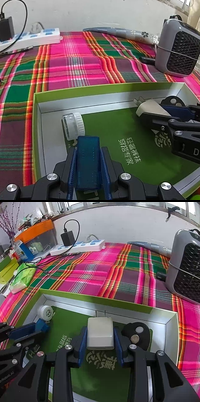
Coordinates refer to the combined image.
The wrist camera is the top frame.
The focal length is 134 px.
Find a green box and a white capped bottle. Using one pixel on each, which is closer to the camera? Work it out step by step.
Green box: pixel (78, 94), depth ≈ 15.2 cm
White capped bottle: pixel (73, 125), depth ≈ 12.6 cm
Depths: 12.6 < 15.2
Closer to the camera: white capped bottle
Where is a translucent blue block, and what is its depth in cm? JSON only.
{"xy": [88, 162], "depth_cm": 11.2}
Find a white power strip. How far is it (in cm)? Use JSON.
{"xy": [18, 43], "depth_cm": 27.0}
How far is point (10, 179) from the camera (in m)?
0.110
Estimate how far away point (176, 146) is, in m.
0.083
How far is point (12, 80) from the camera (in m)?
0.200
